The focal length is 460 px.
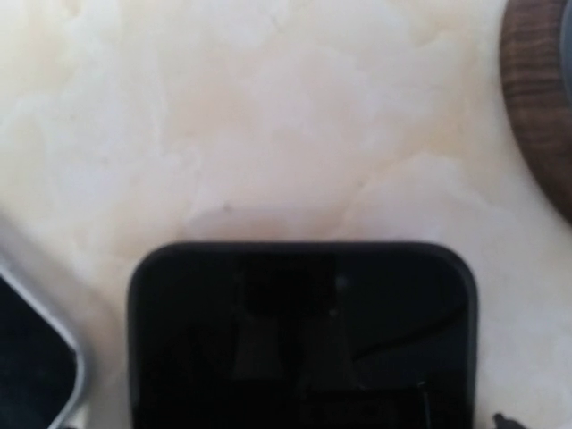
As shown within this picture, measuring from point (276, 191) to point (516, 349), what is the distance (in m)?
0.066

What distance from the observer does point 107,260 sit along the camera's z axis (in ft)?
0.321

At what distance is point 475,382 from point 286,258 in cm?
5.1

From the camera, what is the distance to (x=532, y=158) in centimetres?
9.8

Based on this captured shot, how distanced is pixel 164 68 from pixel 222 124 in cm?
2.0

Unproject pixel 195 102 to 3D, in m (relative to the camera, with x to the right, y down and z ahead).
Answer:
(-0.020, -0.026, 0.101)

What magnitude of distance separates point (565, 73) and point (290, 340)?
0.086m

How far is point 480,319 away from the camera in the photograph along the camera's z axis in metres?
0.097

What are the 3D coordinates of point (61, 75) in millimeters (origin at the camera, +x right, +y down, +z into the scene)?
(-53, -34, 101)

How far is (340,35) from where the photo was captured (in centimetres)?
10.2

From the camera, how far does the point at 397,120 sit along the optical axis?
10.1cm

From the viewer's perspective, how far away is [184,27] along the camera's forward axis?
0.102 metres

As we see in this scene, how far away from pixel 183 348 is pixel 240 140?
46mm

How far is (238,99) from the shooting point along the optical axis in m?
0.101

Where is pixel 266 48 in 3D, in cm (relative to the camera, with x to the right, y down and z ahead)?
(-0.3, -3.8, 10.2)

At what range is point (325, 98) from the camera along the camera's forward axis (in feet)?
0.331

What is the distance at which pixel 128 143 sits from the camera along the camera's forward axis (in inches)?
3.94

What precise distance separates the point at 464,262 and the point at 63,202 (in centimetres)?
9.2
